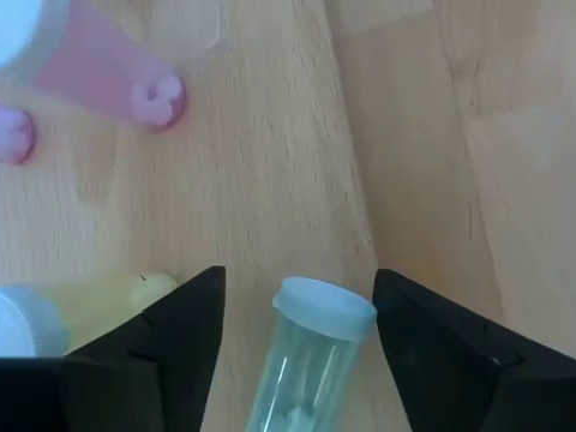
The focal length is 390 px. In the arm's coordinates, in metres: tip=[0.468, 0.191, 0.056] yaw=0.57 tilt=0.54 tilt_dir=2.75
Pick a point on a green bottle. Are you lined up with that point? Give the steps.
Green bottle: pixel (299, 359)
Going straight down, the gripper lands at: (302, 287)
Error right in the picture ~ 0.000 m
Error up in the picture ~ -0.019 m
Picture right, in the arm's axes = (cos(yaw), sin(yaw)) = (cos(0.57), sin(0.57)) = (0.842, 0.540)
Picture up, in the arm's axes = (-sin(yaw), cos(yaw)) = (-0.540, 0.842)
Move = error right * picture right + error up * picture up = 0.000 * (0.842, 0.540) + (-0.019) * (-0.540, 0.842) = (0.010, -0.016) m
Target = tip + move = (0.468, 0.191) + (0.010, -0.016) = (0.478, 0.175) m
Distance to move = sqrt(0.010**2 + (-0.016)**2) = 0.019 m
Lined up (within 0.02 m)? 0.019 < 0.02, so yes
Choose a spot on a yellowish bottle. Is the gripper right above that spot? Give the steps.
Yellowish bottle: pixel (11, 318)
Going straight down, the gripper lands at: (302, 287)
Error right in the picture ~ -0.047 m
Error up in the picture ~ -0.002 m
Picture right, in the arm's axes = (cos(yaw), sin(yaw)) = (cos(0.57), sin(0.57)) = (0.842, 0.540)
Picture up, in the arm's axes = (-sin(yaw), cos(yaw)) = (-0.540, 0.842)
Move = error right * picture right + error up * picture up = -0.047 * (0.842, 0.540) + (-0.002) * (-0.540, 0.842) = (-0.038, -0.027) m
Target = tip + move = (0.468, 0.191) + (-0.038, -0.027) = (0.430, 0.164) m
Distance to move = sqrt((-0.038)**2 + (-0.027)**2) = 0.047 m
Lined up (within 0.02 m)? 0.047 >= 0.02, so no
